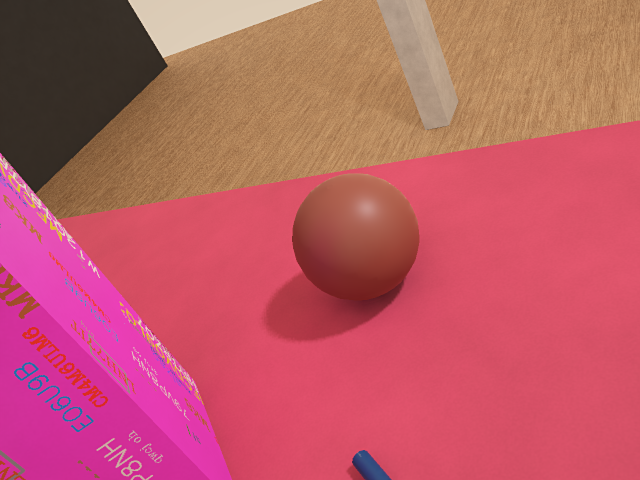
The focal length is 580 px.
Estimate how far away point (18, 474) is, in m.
0.124
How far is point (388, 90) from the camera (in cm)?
279.5
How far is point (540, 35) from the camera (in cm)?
254.9
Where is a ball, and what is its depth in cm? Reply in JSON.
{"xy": [355, 236], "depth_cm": 17.6}
